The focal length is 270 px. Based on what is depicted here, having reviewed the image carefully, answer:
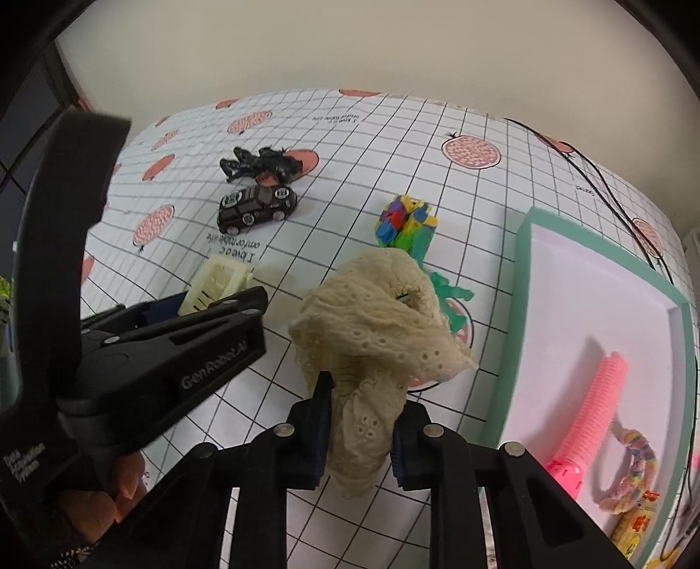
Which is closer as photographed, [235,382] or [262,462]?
[262,462]

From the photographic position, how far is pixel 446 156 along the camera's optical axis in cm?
23.4

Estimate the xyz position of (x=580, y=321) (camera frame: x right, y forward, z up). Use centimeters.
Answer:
(16.9, 14.9, -1.0)

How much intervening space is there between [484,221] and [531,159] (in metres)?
0.145

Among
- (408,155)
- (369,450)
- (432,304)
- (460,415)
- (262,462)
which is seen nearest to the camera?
(262,462)

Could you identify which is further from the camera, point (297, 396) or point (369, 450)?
point (297, 396)

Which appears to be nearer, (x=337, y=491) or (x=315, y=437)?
(x=315, y=437)

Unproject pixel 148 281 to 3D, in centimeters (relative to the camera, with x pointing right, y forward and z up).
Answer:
(-21.2, 21.6, 2.7)

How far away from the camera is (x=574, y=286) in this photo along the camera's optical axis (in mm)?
160

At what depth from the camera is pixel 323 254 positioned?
0.198 m

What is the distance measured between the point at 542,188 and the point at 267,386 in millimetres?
306

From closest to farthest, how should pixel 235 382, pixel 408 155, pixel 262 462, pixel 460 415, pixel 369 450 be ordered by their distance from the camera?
pixel 262 462 → pixel 369 450 → pixel 460 415 → pixel 235 382 → pixel 408 155

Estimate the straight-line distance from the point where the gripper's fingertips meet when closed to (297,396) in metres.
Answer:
0.050

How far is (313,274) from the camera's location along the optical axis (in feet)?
0.631

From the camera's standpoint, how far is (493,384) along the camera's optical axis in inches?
5.76

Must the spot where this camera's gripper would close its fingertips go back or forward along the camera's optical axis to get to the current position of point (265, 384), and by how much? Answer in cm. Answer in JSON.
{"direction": "forward", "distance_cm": 3.5}

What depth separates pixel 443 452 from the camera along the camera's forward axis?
0.217 feet

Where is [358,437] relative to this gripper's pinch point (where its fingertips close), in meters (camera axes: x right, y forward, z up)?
(0.000, -0.044, -0.008)

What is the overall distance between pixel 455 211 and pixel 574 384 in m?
0.163

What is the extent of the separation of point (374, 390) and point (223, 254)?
0.188 meters

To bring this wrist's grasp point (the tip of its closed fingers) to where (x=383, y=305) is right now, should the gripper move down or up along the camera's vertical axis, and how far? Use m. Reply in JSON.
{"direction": "up", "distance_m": 0.037}

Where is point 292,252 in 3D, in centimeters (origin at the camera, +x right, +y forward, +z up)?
(-4.9, 20.3, 4.3)

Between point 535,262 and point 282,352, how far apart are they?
7.79 inches

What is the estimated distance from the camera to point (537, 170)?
21.8 centimetres

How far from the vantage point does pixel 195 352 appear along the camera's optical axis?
0.071 metres

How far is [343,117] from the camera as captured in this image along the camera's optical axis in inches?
11.15

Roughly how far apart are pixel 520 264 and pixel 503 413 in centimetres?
10.4
